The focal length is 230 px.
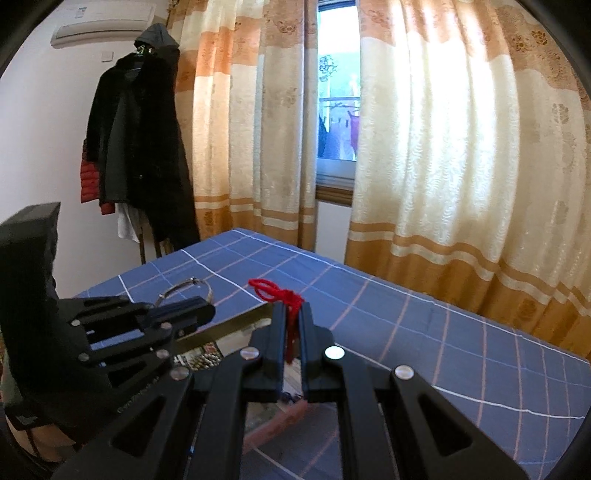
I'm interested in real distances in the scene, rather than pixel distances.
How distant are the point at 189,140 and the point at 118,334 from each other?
1239mm

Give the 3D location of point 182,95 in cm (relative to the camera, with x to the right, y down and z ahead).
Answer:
(-65.9, -98.3, 104.6)

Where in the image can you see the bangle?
(187,283)

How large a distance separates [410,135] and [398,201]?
0.777 feet

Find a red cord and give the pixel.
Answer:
(273, 289)

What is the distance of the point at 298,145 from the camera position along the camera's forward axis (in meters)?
0.737

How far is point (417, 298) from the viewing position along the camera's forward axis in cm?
37.9

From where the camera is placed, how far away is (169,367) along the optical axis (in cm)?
9.9

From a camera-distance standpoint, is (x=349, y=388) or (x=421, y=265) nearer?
(x=349, y=388)

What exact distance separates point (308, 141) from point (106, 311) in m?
0.818

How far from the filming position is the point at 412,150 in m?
0.528

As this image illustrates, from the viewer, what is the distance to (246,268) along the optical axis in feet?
1.562

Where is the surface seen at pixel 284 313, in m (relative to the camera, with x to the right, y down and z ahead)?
(-0.002, 0.030, 0.107)

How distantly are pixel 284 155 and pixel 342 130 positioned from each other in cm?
80.3

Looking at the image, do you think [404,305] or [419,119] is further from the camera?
[419,119]

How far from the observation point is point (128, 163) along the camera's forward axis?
2.457ft

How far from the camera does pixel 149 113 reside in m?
0.724

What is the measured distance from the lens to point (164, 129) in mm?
796

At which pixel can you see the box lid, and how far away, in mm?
(229, 326), 290 mm

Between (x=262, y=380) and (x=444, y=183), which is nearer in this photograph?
(x=262, y=380)
